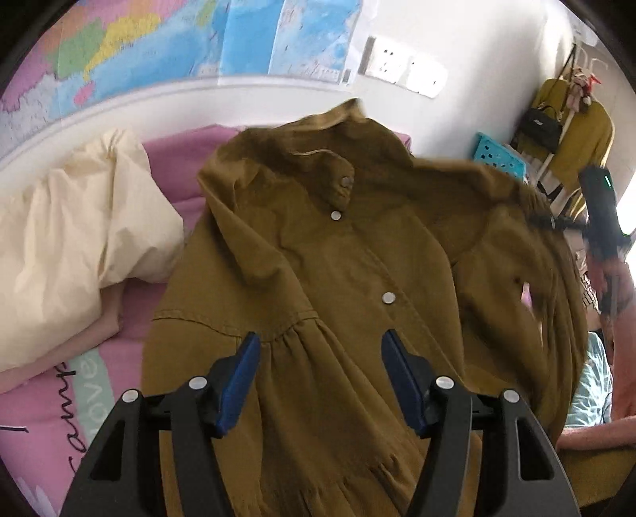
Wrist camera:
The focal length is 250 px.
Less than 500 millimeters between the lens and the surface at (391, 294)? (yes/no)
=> Yes.
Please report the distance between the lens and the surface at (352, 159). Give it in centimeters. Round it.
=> Around 27 centimeters.
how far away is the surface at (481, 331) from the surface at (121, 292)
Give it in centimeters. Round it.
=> Around 38 centimeters.
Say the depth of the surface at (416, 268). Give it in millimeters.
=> Around 255 millimeters.
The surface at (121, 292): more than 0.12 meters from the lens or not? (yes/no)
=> Yes.
